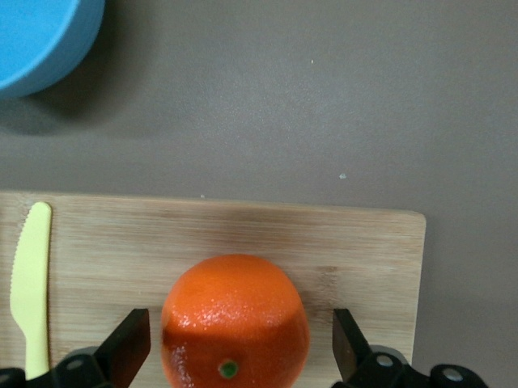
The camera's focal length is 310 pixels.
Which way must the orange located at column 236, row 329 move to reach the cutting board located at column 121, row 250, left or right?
Left.
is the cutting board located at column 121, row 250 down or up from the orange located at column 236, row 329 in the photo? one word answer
Up.
